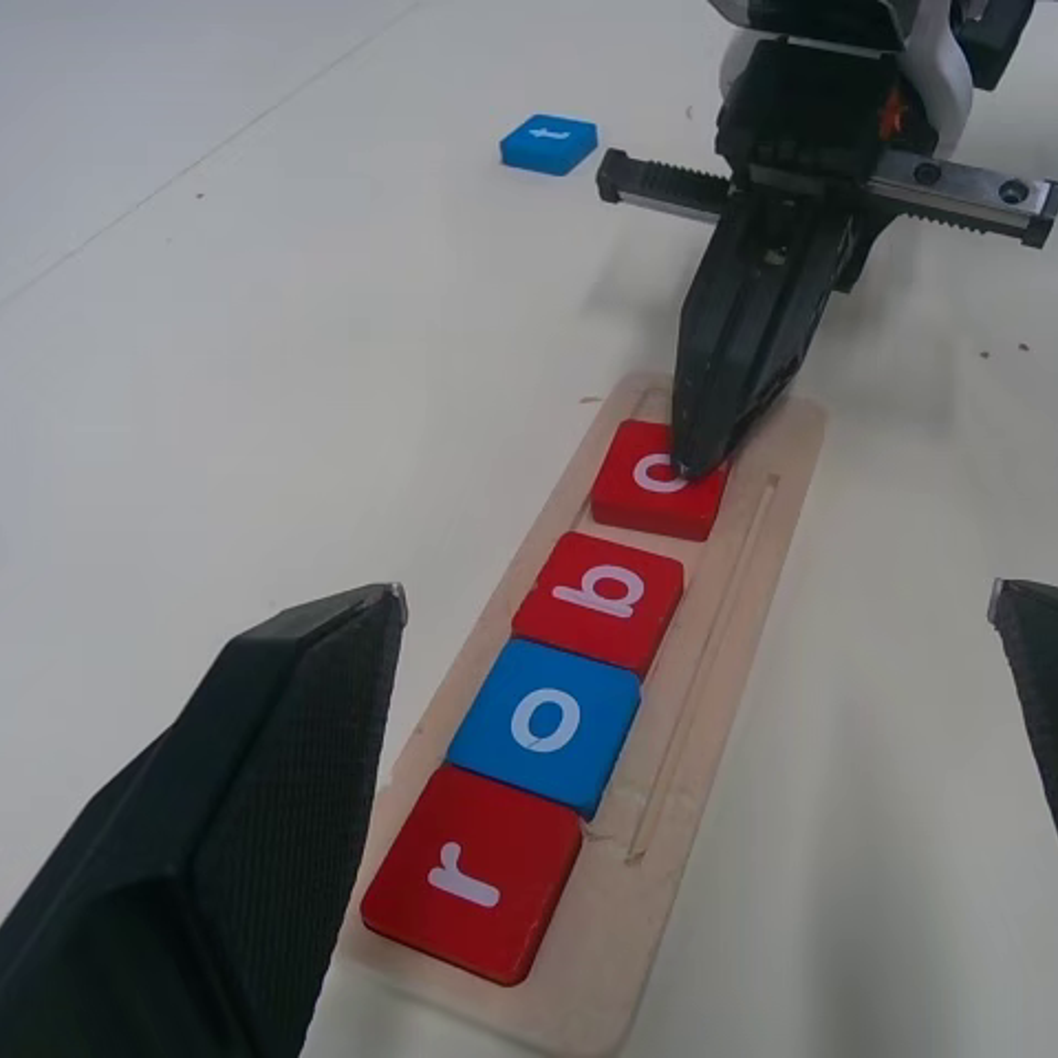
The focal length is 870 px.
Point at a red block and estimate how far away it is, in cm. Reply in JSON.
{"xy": [477, 869], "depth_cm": 15.3}
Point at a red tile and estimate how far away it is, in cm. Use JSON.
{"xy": [602, 600], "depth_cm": 19.0}
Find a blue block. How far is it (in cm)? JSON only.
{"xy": [545, 728], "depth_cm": 17.0}
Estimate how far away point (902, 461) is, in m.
0.227
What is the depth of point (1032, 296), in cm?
27.4
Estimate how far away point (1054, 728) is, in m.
0.091
